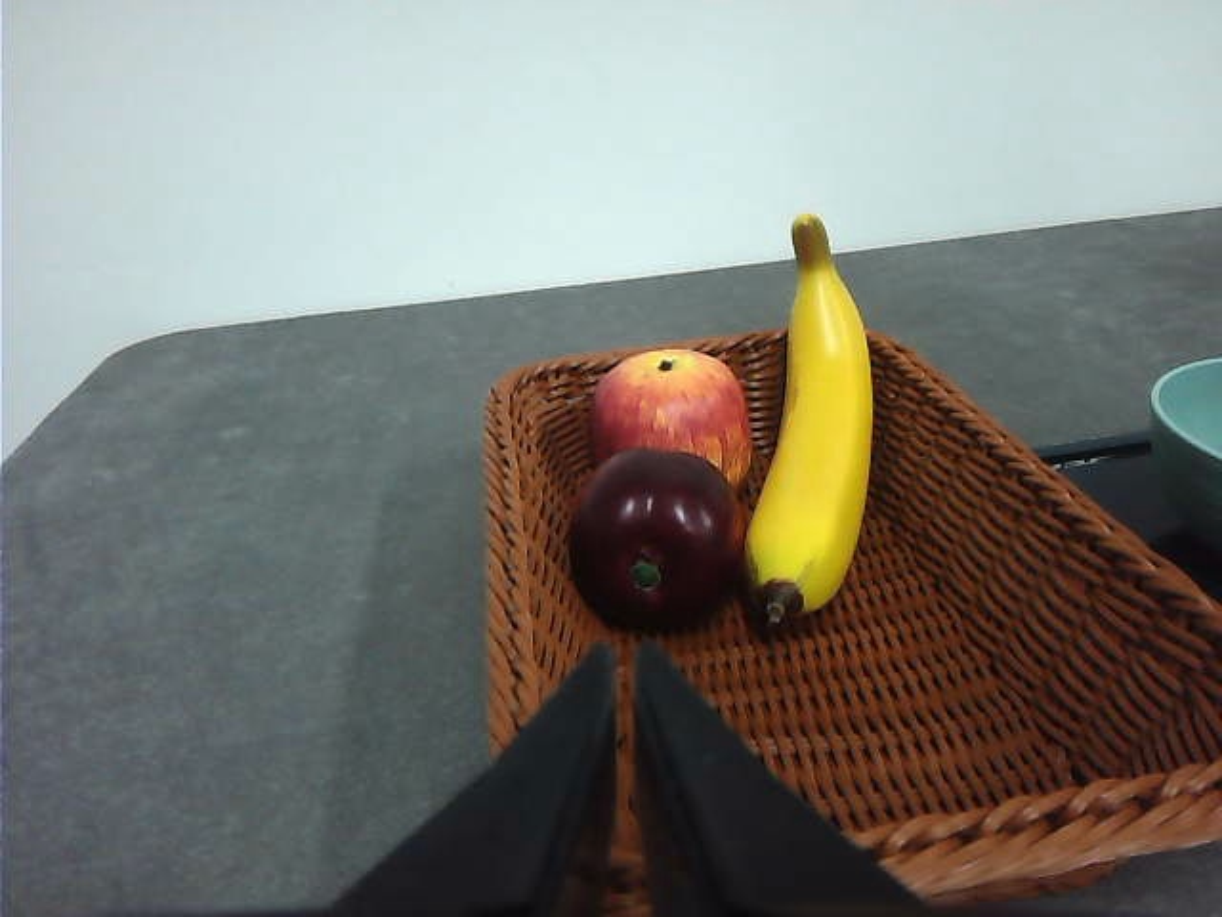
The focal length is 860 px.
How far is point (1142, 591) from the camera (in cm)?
24.7
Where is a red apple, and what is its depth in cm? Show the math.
Position in the image: (673, 400)
Opposite edges: (594, 396), (747, 425)
Size in pixels = sqrt((747 - 594)^2 + (425 - 396)^2) = 156 px
Real size: about 6.6 cm
Depth = focal length * real size / size in pixels = 860 * 6.6 / 156 = 36.4 cm
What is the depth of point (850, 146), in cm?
70.9
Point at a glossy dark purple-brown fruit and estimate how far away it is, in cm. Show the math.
Position in the image: (659, 524)
Opposite edges: (656, 451), (656, 629)
Size in pixels = 629 - 451 = 178 px
Real size: about 6.3 cm
Depth = focal length * real size / size in pixels = 860 * 6.3 / 178 = 30.4 cm
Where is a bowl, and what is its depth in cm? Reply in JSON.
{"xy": [1186, 400], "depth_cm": 36.0}
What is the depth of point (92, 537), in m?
0.425
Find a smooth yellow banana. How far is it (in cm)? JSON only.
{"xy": [804, 526], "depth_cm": 30.2}
